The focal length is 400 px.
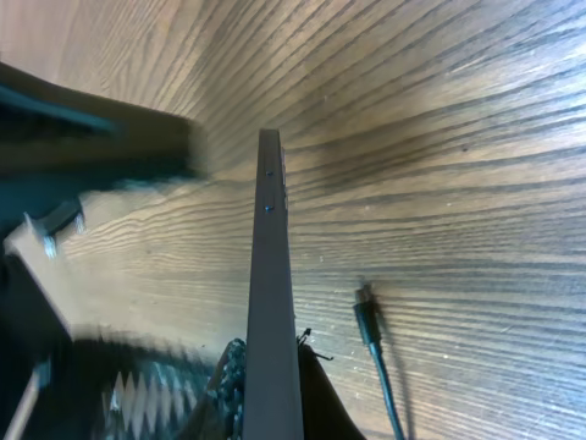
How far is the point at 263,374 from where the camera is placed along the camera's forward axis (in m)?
0.067

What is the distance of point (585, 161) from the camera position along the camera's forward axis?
0.407ft

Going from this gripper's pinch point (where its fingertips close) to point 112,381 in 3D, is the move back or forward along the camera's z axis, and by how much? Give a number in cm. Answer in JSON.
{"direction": "forward", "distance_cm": 5.0}

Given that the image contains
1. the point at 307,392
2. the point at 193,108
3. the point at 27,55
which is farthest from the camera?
the point at 27,55

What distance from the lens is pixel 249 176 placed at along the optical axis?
0.253 m

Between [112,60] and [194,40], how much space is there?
150 mm

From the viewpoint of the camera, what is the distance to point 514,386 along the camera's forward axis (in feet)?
0.531

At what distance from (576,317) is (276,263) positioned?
4.53 inches

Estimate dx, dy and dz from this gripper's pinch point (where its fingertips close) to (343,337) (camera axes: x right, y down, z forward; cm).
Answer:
(3.2, 3.4, 13.5)

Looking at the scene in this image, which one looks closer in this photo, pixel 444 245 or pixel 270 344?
pixel 270 344

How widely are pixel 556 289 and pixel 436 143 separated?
67 millimetres

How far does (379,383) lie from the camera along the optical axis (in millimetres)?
219

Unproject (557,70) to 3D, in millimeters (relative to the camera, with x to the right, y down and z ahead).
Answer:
(81, -46, 123)

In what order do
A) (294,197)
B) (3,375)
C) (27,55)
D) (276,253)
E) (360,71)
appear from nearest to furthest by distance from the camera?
1. (276,253)
2. (3,375)
3. (360,71)
4. (294,197)
5. (27,55)

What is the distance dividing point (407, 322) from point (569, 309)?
70 millimetres

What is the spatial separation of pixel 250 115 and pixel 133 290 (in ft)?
1.172

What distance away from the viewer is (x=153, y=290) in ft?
1.470

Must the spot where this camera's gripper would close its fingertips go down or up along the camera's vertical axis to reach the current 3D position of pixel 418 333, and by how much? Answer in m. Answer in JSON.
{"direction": "down", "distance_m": 0.019}

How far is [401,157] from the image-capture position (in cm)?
17.1

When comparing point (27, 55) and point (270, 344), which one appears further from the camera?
point (27, 55)

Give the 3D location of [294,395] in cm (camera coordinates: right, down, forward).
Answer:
(0.0, 2.9, 6.5)

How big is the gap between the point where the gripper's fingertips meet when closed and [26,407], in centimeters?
10.2

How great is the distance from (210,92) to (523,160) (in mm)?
192

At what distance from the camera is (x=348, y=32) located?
0.563 feet

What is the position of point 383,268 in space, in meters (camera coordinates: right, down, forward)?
(0.044, 0.023, 0.195)

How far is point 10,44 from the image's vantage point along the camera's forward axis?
2.134ft

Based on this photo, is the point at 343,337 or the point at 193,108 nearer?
the point at 343,337
